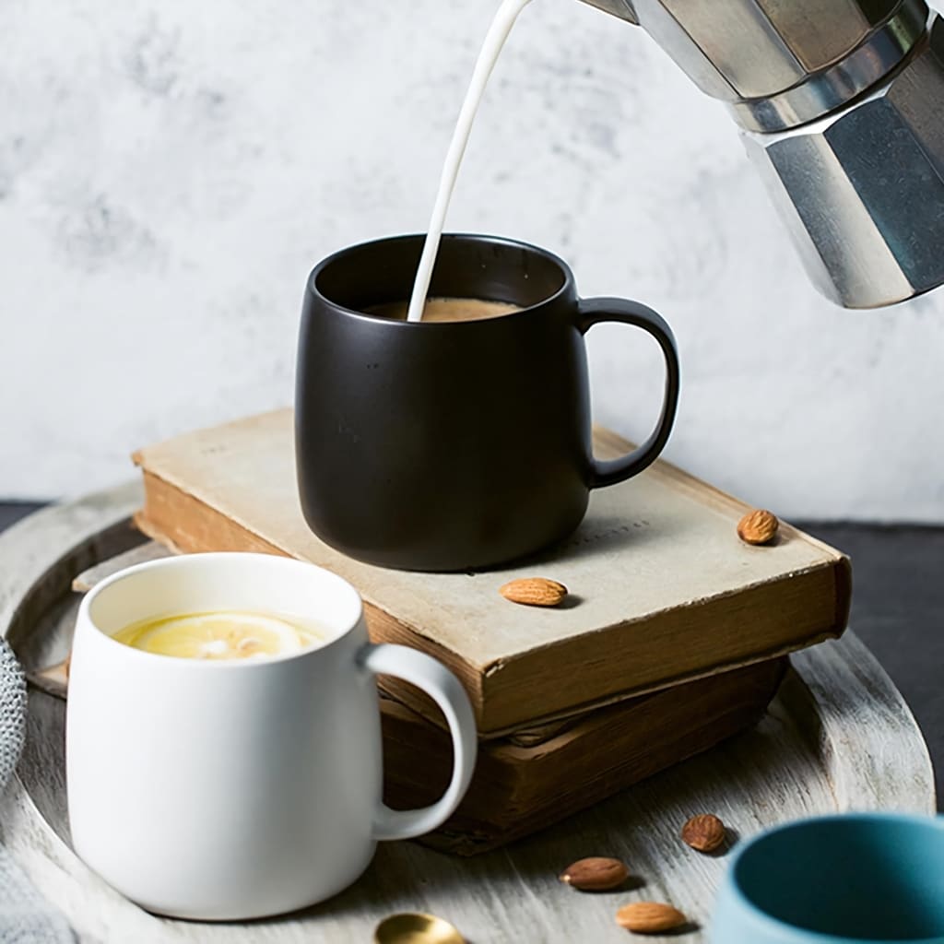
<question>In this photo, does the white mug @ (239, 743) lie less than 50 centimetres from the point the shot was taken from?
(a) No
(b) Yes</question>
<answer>(a) No</answer>
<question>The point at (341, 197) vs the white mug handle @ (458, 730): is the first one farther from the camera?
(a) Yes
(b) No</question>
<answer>(a) Yes</answer>
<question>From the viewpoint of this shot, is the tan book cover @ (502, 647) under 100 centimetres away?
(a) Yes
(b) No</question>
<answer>(a) Yes</answer>
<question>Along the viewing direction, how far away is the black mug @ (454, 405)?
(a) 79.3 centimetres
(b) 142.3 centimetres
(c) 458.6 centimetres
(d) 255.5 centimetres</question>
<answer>(a) 79.3 centimetres</answer>
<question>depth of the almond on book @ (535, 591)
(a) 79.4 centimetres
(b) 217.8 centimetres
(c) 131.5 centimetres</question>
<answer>(a) 79.4 centimetres</answer>
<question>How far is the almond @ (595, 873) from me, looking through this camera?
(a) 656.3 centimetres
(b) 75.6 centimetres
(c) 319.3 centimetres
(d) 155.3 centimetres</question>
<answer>(b) 75.6 centimetres</answer>
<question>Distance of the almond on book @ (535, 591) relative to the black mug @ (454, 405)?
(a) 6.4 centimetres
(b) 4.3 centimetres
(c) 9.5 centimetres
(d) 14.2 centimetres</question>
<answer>(a) 6.4 centimetres</answer>
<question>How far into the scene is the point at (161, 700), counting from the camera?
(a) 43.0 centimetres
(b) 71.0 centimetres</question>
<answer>(b) 71.0 centimetres</answer>
